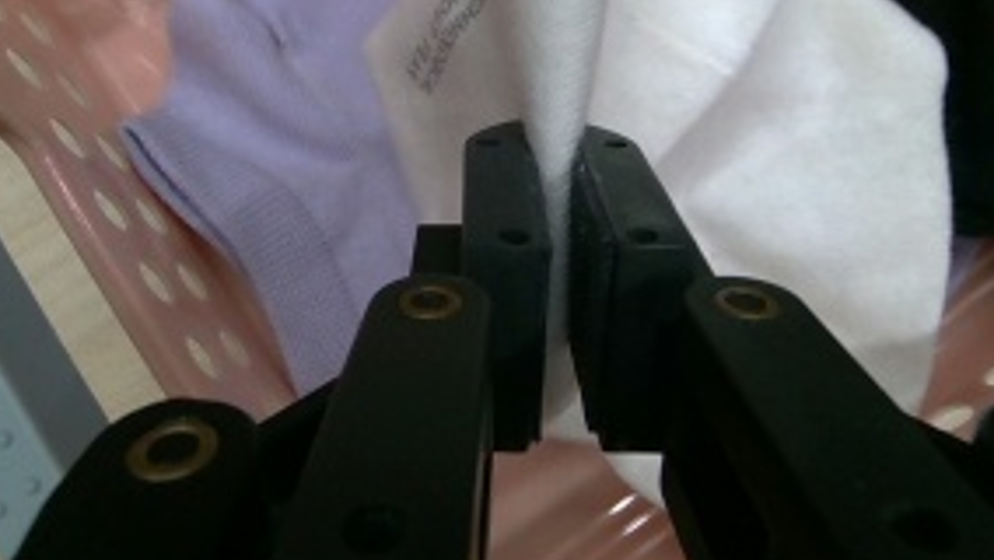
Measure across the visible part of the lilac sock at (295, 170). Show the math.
Real span ~ 5.0 cm
Edge pixels: (149, 182), (396, 162)
Span in the image = sqrt((396 - 149)**2 + (182 - 162)**2) = 248 px
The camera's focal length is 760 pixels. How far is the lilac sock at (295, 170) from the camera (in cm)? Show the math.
Distance from the camera = focal length * real span / span in the image = 760 * 5.0 / 248 = 15.3 cm
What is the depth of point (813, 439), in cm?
5.8
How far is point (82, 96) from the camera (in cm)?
15.1
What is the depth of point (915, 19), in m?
0.154
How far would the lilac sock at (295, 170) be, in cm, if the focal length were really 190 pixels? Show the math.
Distance from the camera = focal length * real span / span in the image = 190 * 5.0 / 248 = 3.8 cm
